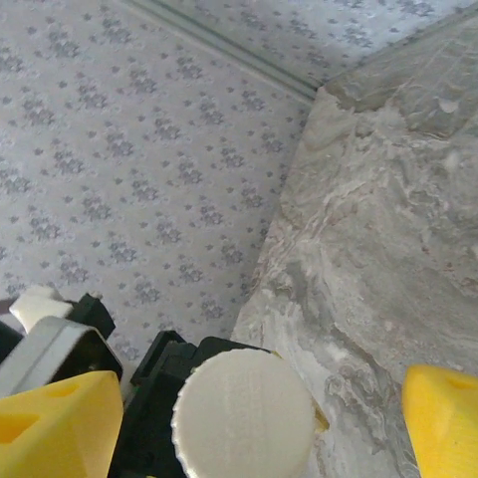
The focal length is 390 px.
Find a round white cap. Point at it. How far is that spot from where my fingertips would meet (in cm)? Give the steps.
Where the fingertips would meet: pixel (261, 386), depth ≈ 9.3 cm
Round white cap: pixel (243, 420), depth ≈ 11.0 cm
Forward = object depth - fingertip depth = 11.0 - 9.3 = 1.7 cm
Right of the fingertips ≈ -0.5 cm
Down from the fingertips ≈ 1.6 cm
Straight-line distance = √(forward² + right² + down²) = √(1.7² + (-0.5)² + 1.6²) = 2.4 cm
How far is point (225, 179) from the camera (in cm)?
73.9
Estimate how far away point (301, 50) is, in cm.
65.8
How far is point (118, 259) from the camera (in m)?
0.687
